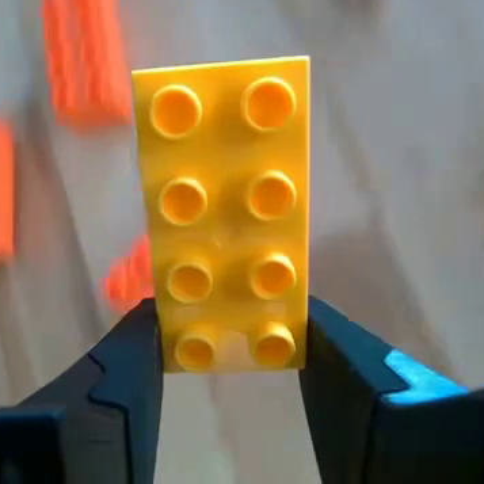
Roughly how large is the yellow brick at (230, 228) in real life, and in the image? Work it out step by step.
Real size ≈ 5.9 cm
Edge pixels: (220, 64), (240, 370)
Apparent size = √((240 − 220)² + (370 − 64)²) = 307 px
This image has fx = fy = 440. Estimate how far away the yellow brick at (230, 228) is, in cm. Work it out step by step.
Depth = focal length × real size / apparent size = 440 × 5.9 / 307 = 8.5 cm
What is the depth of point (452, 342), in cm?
16.4
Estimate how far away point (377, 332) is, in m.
0.171
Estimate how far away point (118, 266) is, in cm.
18.6
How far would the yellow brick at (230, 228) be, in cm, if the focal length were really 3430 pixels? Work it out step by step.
Depth = focal length × real size / apparent size = 3430 × 5.9 / 307 = 65.9 cm
